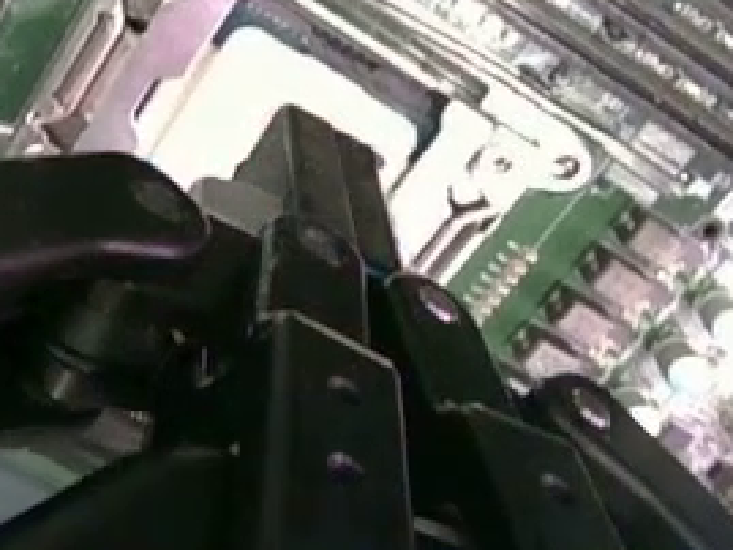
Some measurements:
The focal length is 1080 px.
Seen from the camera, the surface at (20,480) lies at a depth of 22.8 centimeters.
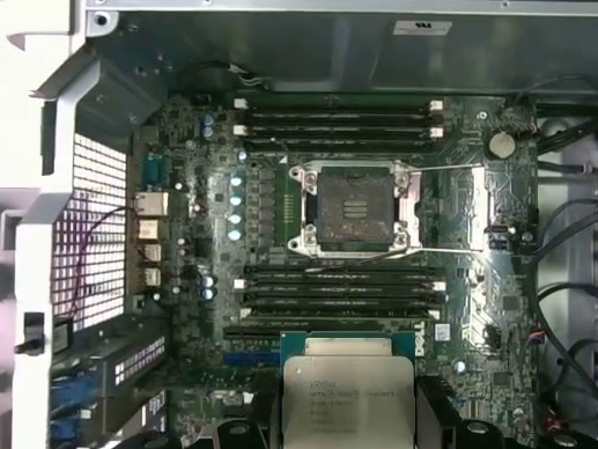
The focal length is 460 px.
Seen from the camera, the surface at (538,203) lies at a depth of 36.2 centimeters.
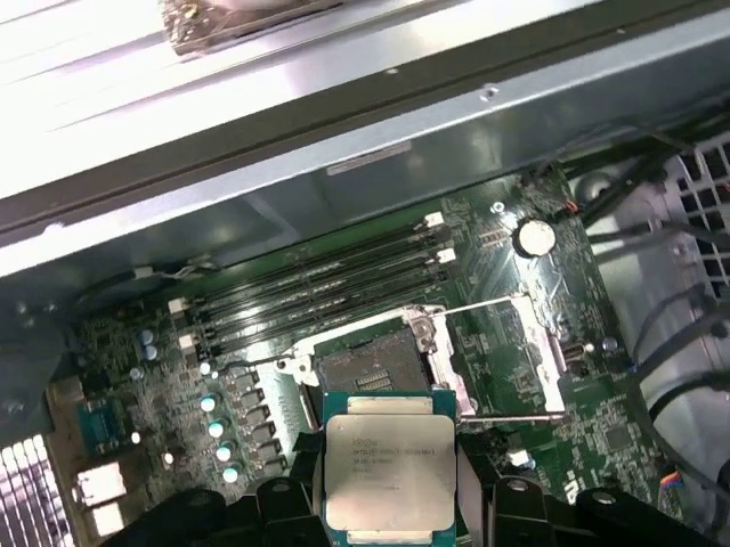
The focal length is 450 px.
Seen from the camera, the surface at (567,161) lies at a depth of 27.9 centimeters.
